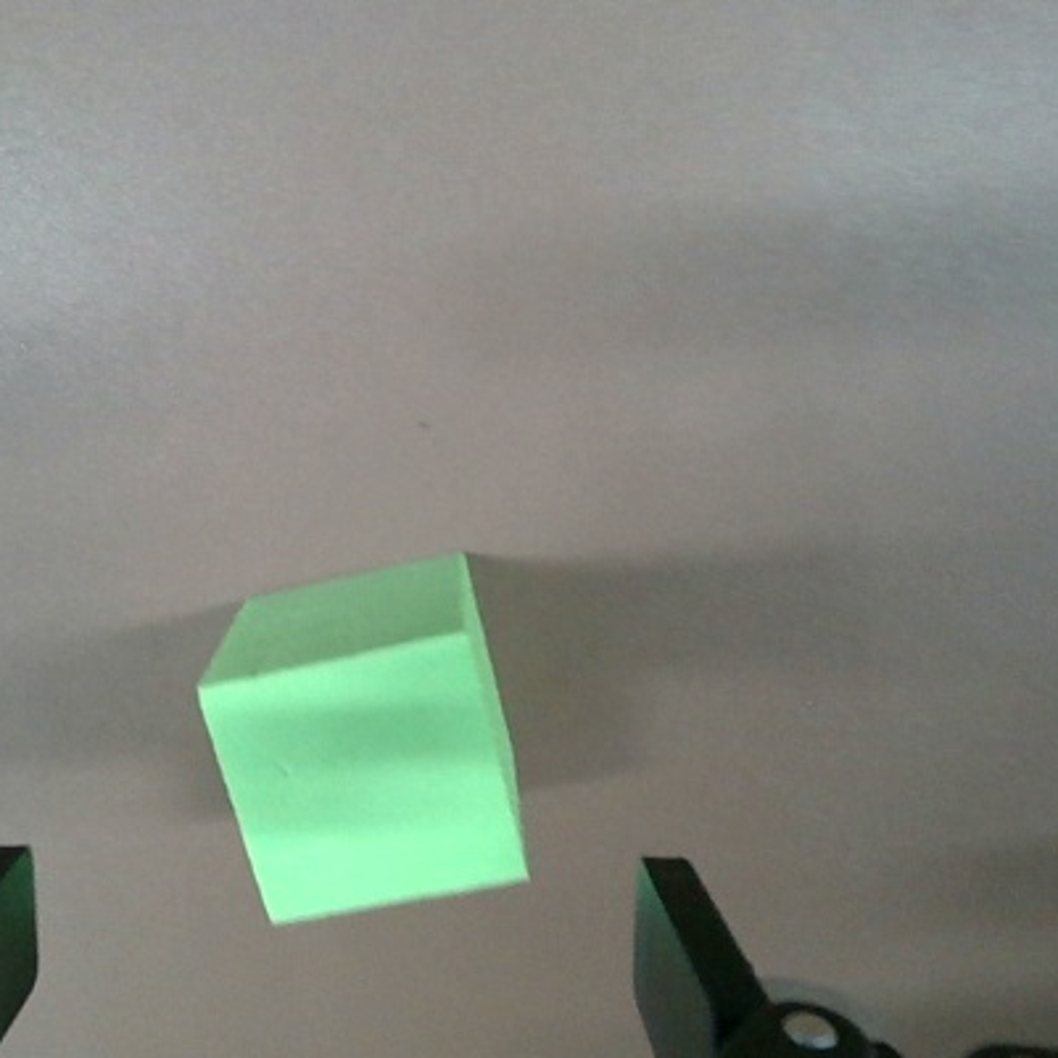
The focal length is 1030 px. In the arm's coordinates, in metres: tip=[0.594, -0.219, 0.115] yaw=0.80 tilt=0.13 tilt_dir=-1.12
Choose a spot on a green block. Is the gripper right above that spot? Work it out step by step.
Green block: at (349, 695)
Spot straight below the gripper: (366, 747)
Error right in the picture ≈ -0.003 m
Error up in the picture ≈ 0.012 m
Picture right, in the arm's axes = (cos(yaw), sin(yaw)) = (cos(0.80), sin(0.80)) = (0.697, 0.717)
Picture up, in the arm's axes = (-sin(yaw), cos(yaw)) = (-0.717, 0.697)
Move = error right × picture right + error up × picture up = -0.003 × (0.697, 0.717) + 0.012 × (-0.717, 0.697) = (-0.011, 0.006) m
New position = tip + move = (0.594, -0.219) + (-0.011, 0.006) = (0.583, -0.213) m
Length of the move = √((-0.011)² + 0.006²) = 0.013 m
Lined up (within 0.02 m)? 0.013 < 0.02, so yes
